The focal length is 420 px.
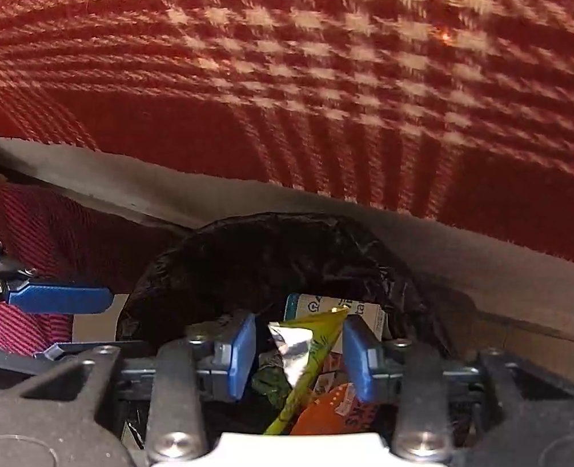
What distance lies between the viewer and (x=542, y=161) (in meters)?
0.112

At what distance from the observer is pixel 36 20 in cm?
13.0

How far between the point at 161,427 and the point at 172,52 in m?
0.116

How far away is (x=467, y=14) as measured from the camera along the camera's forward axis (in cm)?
7.5

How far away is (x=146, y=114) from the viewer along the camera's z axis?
0.186 m

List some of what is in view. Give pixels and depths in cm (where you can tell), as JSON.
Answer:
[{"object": "orange packet", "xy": [329, 412]}, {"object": "black bag", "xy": [261, 255]}, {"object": "person", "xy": [20, 227], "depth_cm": 38.5}]

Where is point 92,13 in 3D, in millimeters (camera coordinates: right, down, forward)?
(-66, -73, 119)

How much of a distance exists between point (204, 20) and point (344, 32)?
41 millimetres

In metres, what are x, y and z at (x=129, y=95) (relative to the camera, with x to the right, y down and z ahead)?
(-0.070, -0.060, 0.172)

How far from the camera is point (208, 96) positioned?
15.4cm

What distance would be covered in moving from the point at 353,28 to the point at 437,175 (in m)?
0.075

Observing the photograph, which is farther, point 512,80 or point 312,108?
point 312,108

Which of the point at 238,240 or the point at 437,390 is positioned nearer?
the point at 437,390

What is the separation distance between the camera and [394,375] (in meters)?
0.093

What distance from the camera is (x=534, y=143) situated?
106 mm

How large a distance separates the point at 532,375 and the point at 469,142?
74 mm

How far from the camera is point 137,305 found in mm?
371

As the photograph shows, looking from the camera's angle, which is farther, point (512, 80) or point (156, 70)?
point (156, 70)
